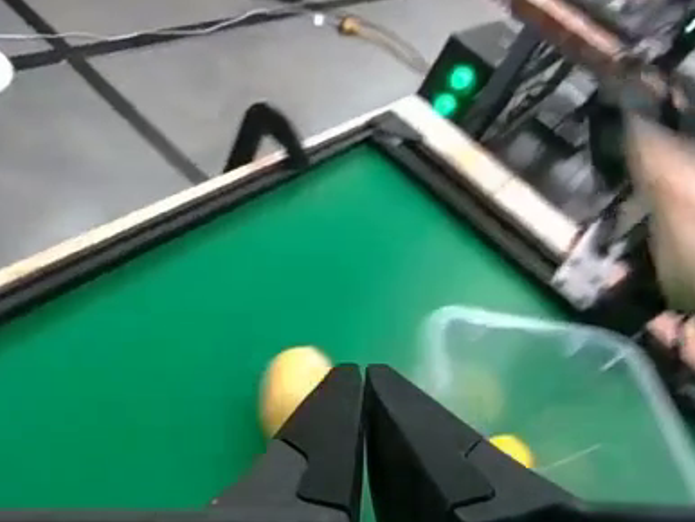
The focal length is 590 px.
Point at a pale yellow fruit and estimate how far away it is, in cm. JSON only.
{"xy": [299, 368], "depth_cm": 42.9}
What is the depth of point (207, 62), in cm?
227.4
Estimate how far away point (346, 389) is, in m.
0.091
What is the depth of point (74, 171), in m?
1.677
